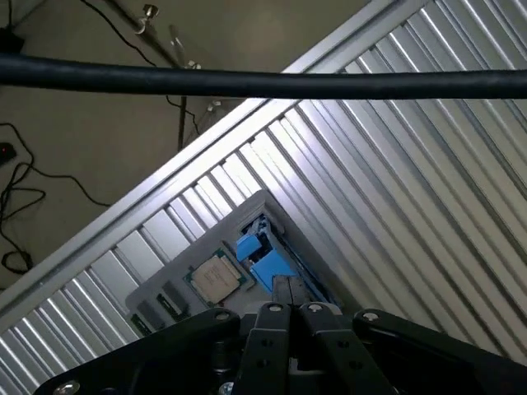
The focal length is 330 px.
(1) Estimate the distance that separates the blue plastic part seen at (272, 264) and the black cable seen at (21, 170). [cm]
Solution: Somewhere around 141.8cm.
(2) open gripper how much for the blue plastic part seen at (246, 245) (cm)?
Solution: Close to 1.5cm.
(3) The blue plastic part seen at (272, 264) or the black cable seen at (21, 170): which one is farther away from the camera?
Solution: It would be the black cable.
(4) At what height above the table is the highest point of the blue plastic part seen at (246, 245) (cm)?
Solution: It reaches 16.7cm.
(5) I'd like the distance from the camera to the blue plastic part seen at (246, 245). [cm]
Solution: Close to 19.2cm.
